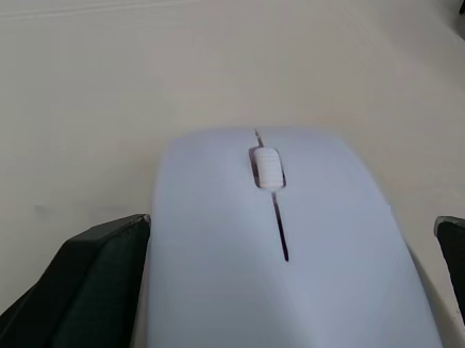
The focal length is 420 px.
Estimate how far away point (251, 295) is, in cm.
7.7
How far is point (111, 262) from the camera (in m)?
0.08
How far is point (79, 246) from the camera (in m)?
0.07
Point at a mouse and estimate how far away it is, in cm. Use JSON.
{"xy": [291, 329], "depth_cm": 7.2}
